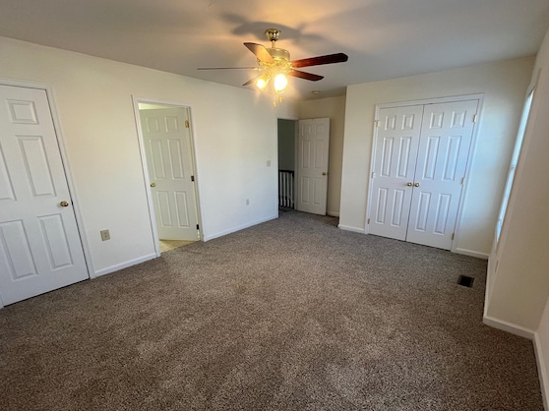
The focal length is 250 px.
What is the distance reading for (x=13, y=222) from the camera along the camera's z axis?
96.0 inches

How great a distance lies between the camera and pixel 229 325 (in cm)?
211

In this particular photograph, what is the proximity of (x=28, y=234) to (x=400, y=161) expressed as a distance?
464 centimetres

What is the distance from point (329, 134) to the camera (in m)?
5.14

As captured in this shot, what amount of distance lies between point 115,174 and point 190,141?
1109 millimetres

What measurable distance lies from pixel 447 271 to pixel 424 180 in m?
1.35

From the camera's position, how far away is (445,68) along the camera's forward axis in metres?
3.16

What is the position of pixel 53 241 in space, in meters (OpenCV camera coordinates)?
(-2.33, 0.39, 2.68)

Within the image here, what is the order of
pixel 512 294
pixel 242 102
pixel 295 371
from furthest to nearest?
pixel 242 102
pixel 512 294
pixel 295 371

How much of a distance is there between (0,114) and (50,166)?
531 mm

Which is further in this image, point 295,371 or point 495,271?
point 495,271

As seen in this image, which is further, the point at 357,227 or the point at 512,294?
the point at 357,227

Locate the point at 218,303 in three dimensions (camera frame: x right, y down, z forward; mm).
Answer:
(-546, 976, 2436)

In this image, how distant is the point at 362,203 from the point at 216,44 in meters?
3.13

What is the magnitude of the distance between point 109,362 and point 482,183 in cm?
433

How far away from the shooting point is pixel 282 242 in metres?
3.97

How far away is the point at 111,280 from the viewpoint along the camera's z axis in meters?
2.90

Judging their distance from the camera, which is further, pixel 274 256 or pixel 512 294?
pixel 274 256

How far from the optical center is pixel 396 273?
9.59ft

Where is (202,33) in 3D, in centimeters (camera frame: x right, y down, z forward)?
(-61, -145, 221)

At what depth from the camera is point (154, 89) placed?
10.6 ft

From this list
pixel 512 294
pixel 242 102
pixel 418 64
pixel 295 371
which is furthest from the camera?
pixel 242 102

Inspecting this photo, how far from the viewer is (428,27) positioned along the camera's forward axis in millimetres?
2049
